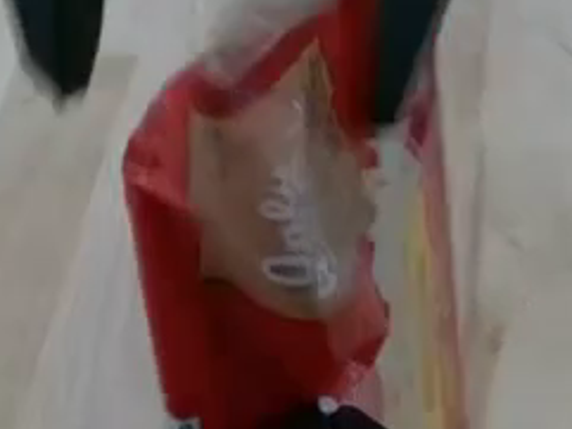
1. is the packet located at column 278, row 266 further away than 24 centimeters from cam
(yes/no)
No
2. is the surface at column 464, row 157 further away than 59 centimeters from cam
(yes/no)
No
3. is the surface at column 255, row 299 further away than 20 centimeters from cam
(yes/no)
No
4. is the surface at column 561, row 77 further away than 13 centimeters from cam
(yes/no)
Yes
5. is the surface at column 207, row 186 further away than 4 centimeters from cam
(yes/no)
Yes
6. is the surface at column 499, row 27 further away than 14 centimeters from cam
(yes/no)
Yes
